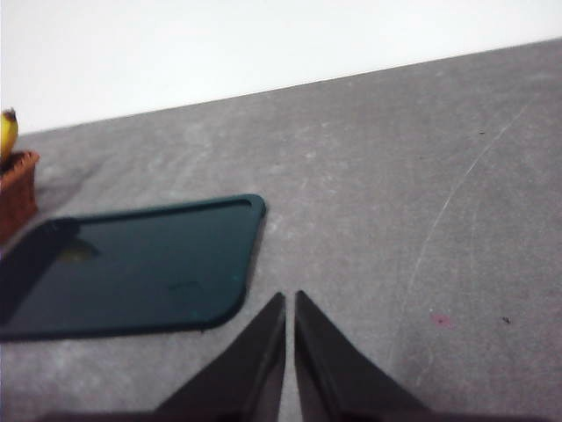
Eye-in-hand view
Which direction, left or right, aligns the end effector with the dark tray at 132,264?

left

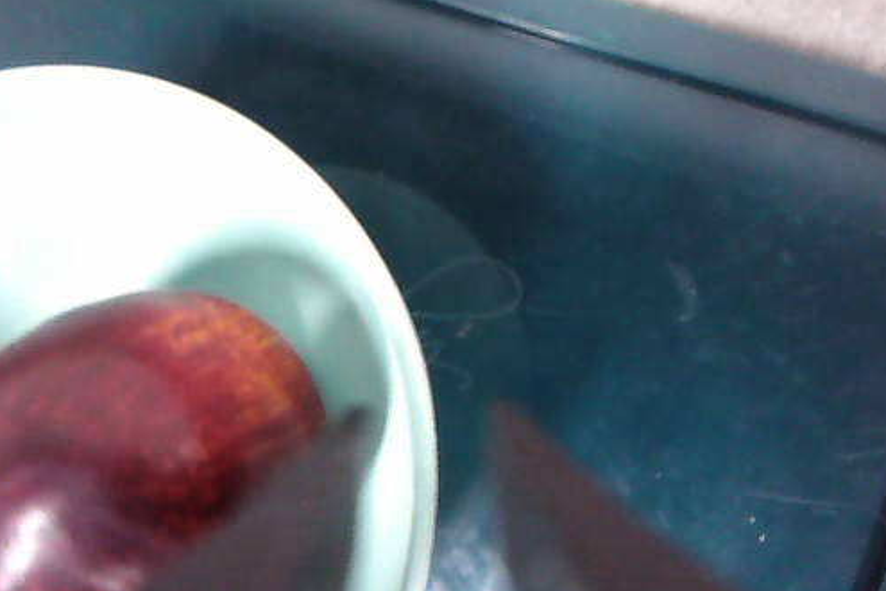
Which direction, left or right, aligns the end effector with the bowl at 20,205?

left

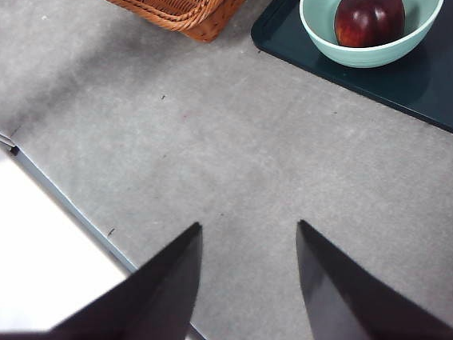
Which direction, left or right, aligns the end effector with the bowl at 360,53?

right

